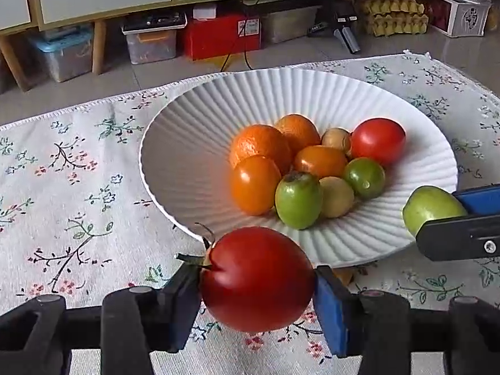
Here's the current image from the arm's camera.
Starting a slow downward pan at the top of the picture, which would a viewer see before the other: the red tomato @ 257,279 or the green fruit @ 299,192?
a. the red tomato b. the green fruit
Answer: b
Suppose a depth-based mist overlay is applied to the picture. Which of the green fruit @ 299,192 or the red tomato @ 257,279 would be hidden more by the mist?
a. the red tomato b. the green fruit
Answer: b
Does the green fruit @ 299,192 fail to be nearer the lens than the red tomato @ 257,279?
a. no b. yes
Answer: b
